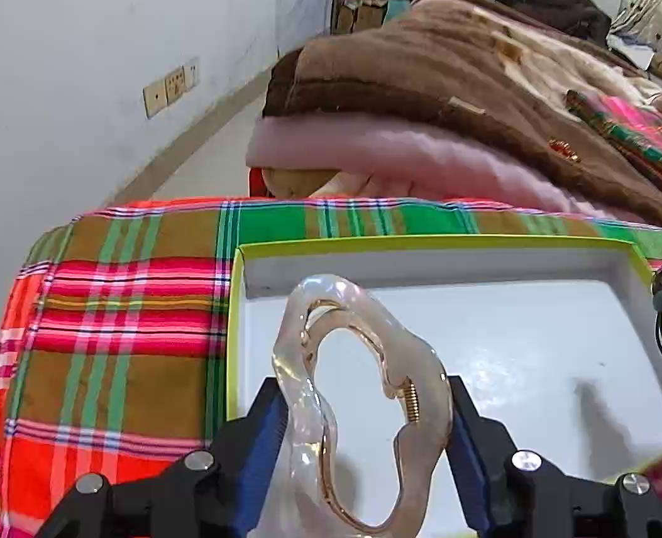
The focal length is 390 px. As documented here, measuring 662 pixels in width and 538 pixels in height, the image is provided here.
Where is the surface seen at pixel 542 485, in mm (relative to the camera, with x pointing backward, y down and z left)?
(-62, 45, -43)

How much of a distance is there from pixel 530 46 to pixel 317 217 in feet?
3.001

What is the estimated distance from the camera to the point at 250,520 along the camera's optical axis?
7.1 cm

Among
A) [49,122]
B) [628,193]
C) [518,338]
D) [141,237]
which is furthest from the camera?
[49,122]

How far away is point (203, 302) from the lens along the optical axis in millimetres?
209

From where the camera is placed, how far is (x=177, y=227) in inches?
9.58

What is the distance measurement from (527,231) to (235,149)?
3.688 feet

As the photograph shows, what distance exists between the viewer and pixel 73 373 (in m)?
0.171

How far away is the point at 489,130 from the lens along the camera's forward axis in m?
0.370

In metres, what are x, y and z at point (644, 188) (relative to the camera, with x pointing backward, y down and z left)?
(-0.412, -0.123, -0.446)

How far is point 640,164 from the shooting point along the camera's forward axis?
471 mm

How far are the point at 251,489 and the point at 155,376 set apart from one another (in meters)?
0.125

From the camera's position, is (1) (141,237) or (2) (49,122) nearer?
(1) (141,237)

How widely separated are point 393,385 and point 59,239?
0.256 m

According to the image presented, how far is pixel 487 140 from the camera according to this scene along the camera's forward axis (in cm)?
37.2

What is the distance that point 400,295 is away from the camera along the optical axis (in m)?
0.222

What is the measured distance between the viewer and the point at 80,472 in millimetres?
137

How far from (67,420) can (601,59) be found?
6.260 feet

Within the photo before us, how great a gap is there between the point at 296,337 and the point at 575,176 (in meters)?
0.424

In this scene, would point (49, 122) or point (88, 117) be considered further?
point (88, 117)

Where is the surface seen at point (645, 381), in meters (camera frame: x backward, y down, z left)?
(-0.186, 0.073, -0.209)

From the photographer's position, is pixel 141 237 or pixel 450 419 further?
pixel 141 237

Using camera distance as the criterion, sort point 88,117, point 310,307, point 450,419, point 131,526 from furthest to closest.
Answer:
point 88,117
point 310,307
point 450,419
point 131,526
